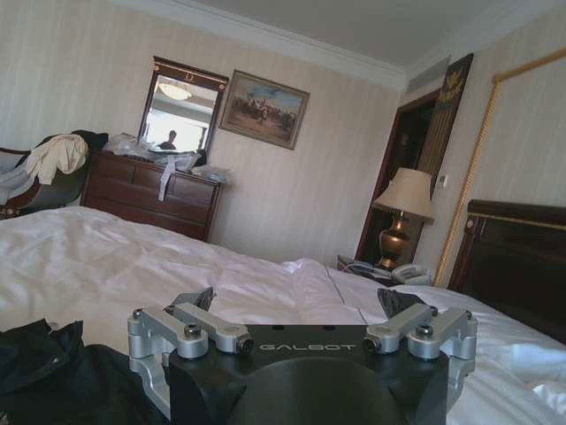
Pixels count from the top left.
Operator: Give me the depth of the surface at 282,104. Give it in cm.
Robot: 362 cm
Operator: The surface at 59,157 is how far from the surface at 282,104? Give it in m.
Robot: 2.11 m
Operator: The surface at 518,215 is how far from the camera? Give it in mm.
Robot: 1641 mm
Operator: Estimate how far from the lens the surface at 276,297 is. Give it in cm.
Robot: 119 cm
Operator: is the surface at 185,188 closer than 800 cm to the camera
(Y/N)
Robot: Y
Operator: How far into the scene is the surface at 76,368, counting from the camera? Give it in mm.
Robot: 495 mm
